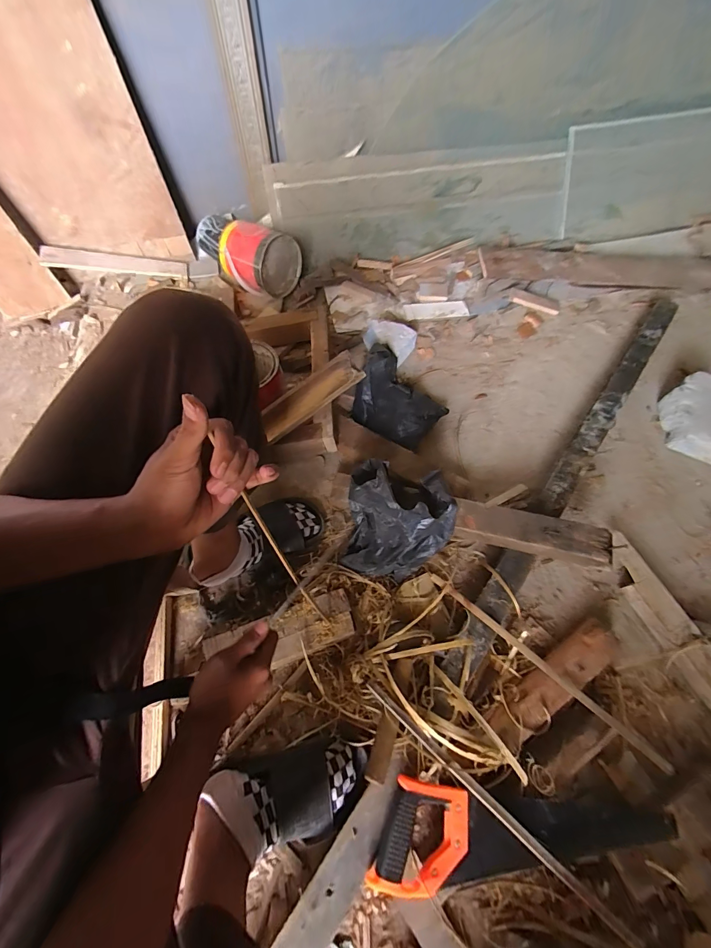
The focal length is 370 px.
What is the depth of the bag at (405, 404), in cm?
85.1
